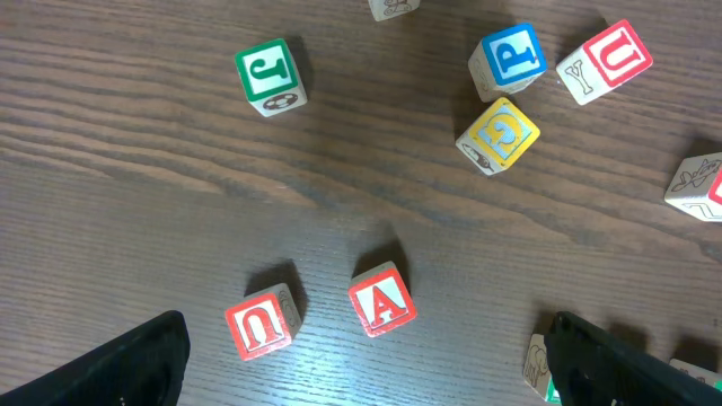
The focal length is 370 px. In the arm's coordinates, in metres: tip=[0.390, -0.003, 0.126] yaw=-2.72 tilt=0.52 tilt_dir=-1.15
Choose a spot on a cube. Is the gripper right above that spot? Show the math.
Cube: pixel (379, 303)
Where the gripper would land: (361, 276)
Offset right in the picture ≈ 0.010 m
Offset up in the picture ≈ -0.013 m
Picture right, in the arm's axes = (cos(yaw), sin(yaw)) = (cos(-2.72), sin(-2.72)) = (-0.912, -0.409)
Picture up, in the arm's axes = (-sin(yaw), cos(yaw)) = (0.409, -0.912)
Move = offset right × picture right + offset up × picture up = 0.010 × (-0.912, -0.409) + (-0.013) × (0.409, -0.912) = (-0.014, 0.008) m
Goal = tip + move = (0.390, -0.003) + (-0.014, 0.008) = (0.376, 0.005) m
Length of the move = √((-0.014)² + 0.008²) = 0.016 m
Lined up (within 0.02 m)? 0.016 < 0.02, so yes
